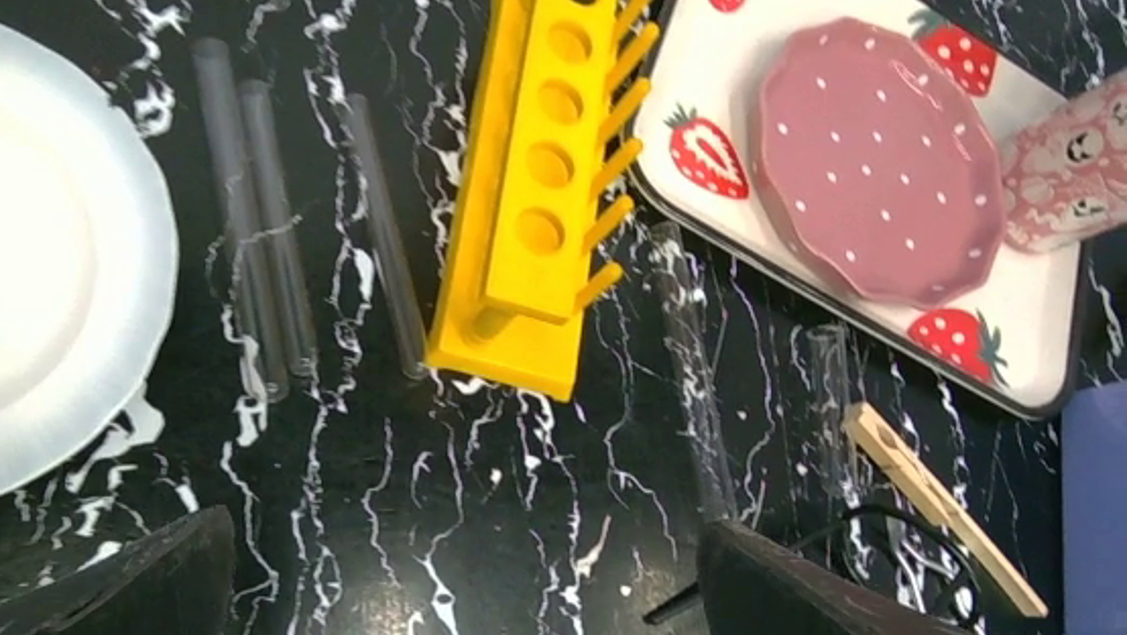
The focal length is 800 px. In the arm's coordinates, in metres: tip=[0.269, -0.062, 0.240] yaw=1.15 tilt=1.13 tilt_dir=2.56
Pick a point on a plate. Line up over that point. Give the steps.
Plate: at (3, 235)
Going straight down, the gripper lands at: (315, 583)
Offset right in the picture ≈ -0.142 m
Offset up in the picture ≈ 0.141 m
Picture right, in the arm's axes = (cos(yaw), sin(yaw)) = (cos(1.15), sin(1.15)) = (0.408, 0.913)
Picture up, in the arm's axes = (-sin(yaw), cos(yaw)) = (-0.913, 0.408)
Move = offset right × picture right + offset up × picture up = -0.142 × (0.408, 0.913) + 0.141 × (-0.913, 0.408) = (-0.187, -0.072) m
New position = tip + move = (0.269, -0.062) + (-0.187, -0.072) = (0.082, -0.134) m
Length of the move = √((-0.187)² + (-0.072)²) = 0.200 m
Already lined up (within 0.02 m)? 0.200 ≥ 0.02, so no
